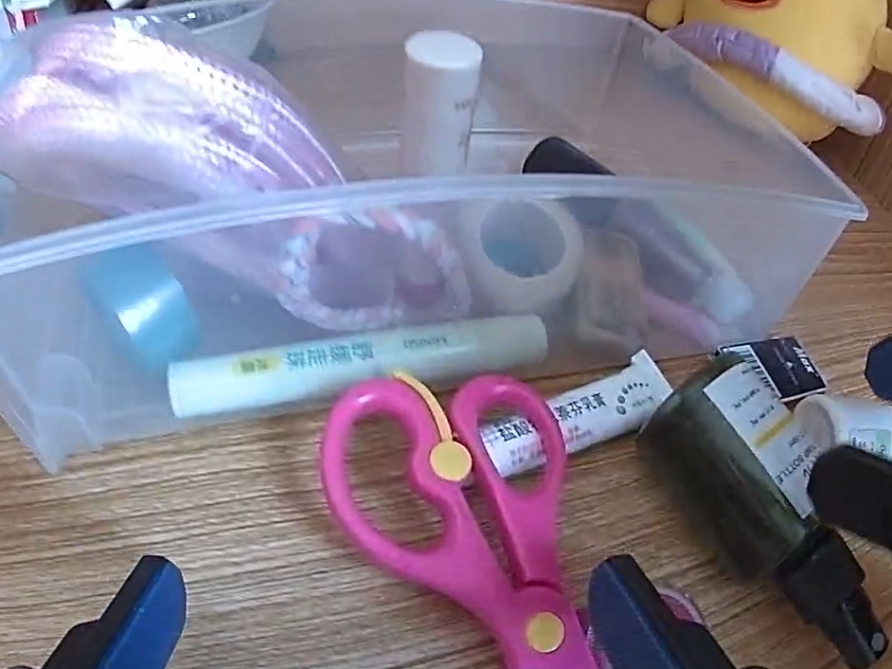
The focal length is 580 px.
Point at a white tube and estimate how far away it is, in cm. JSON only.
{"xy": [485, 345], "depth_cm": 15.8}
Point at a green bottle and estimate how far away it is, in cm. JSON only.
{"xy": [727, 447], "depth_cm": 12.4}
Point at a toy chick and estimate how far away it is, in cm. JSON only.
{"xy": [785, 2], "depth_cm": 22.0}
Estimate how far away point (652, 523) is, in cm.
15.1
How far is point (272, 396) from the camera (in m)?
0.15
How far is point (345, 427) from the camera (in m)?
0.14
